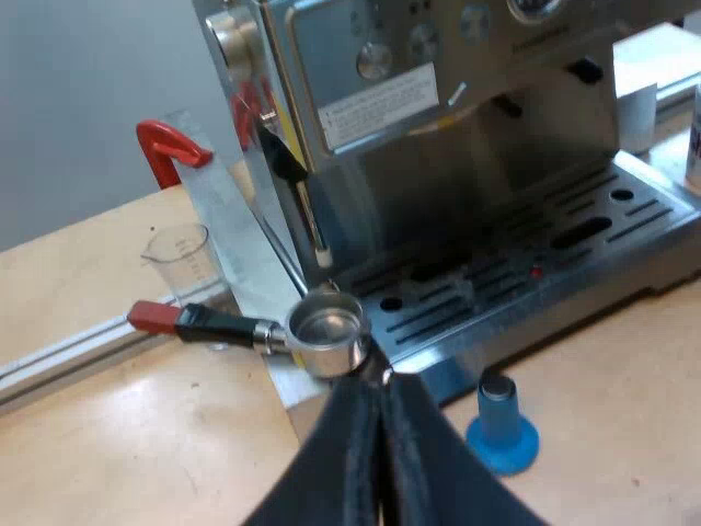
Estimate the distance between the camera and the round metal holder near (325,332). (in cm)
50cm
Judge whether the point at (46,256) lies more than 59cm away from the camera.
yes
Find the distance between the point at (46,256) and the round metal holder near (325,332). (in cm)
45cm
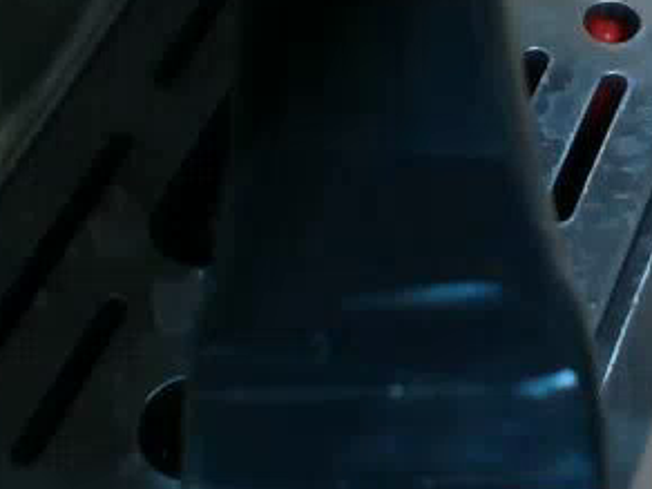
Estimate the distance between the camera and the point at (510,311). (in cm)
9cm
Judge whether the handle near (380,315) lies more than 4cm away from the camera.
yes
Find the distance between the handle near (380,315) and the point at (248,360). (in cm)
1cm
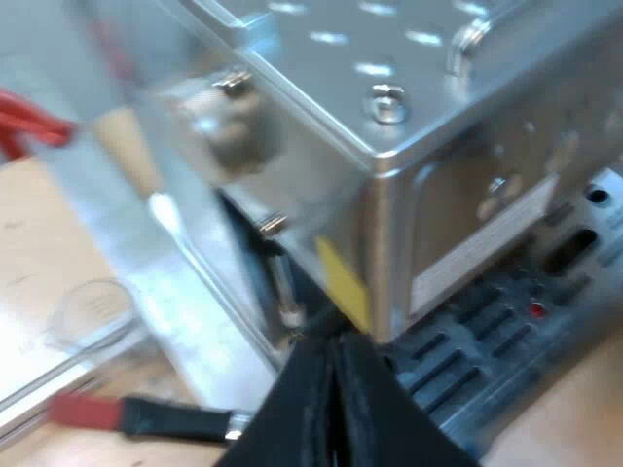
Estimate the distance between the camera and the espresso machine near (419,146). (in cm)
14cm
Judge whether the point at (201,163) lies more than 40cm away from the camera.
no
Find the distance between the espresso machine near (419,146) and the point at (239,63). (in cm)
6cm
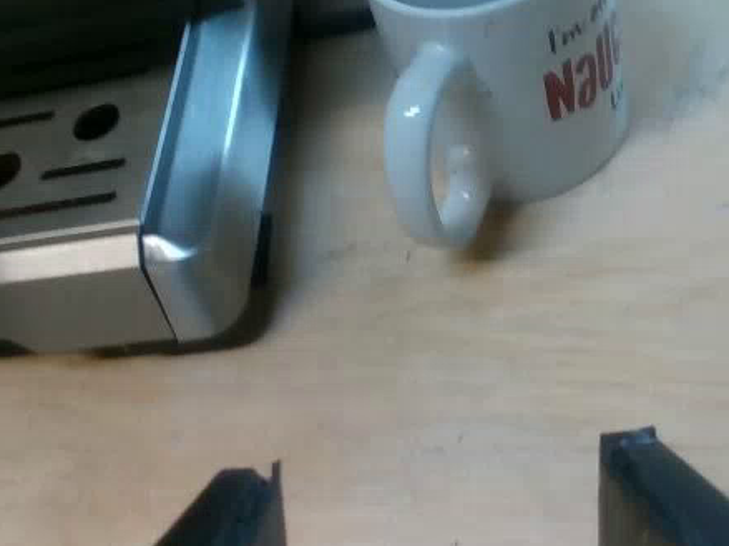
Estimate the distance between the camera and the point at (206,326). (in cm)
36cm
Judge whether the white mug near (505,37) lies more than 50cm away from the camera.
no
Find the distance between the point at (641,107) and the white mug near (505,37). (in cm)
10cm
